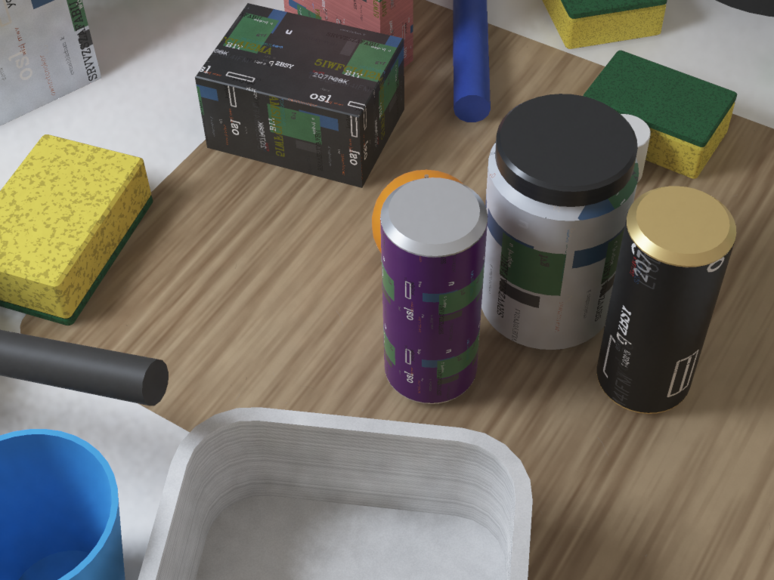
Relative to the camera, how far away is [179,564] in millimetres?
586

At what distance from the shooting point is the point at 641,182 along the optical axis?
2.630 ft

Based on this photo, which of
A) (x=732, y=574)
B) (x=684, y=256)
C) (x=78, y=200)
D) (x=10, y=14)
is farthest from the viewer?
(x=10, y=14)

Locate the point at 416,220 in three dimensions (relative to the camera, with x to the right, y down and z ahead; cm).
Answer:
(1.4, -3.4, 60.1)

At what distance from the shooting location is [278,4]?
0.928 m

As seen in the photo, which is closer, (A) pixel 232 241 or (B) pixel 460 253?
(B) pixel 460 253

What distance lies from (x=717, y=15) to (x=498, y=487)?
0.474m

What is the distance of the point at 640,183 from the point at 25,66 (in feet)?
1.370

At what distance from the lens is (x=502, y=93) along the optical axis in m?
0.859

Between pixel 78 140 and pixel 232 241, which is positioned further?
pixel 78 140

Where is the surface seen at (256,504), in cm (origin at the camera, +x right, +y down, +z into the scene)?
(-6.9, 11.3, 65.0)

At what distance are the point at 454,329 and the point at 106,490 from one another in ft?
0.633

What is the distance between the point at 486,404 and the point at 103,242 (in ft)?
0.823

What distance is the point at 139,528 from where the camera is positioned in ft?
2.122

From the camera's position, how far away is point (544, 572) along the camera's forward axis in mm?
626

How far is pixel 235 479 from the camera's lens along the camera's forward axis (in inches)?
25.02

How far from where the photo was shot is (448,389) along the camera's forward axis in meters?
0.680
